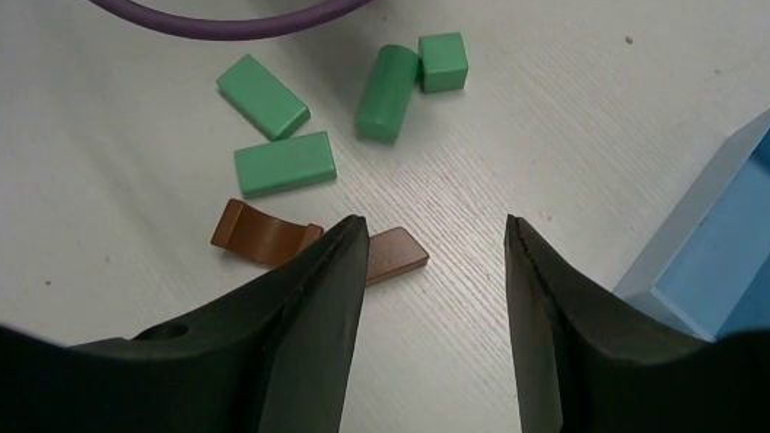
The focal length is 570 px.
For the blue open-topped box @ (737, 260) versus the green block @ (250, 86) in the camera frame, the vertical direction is down.
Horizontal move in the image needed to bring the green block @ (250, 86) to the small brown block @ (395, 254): right.
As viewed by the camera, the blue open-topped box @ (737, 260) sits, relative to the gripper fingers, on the right.
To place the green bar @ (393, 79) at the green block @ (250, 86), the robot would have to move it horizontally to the left in the image.
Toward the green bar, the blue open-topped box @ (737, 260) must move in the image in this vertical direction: up.
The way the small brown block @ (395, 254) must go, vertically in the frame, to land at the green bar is up.
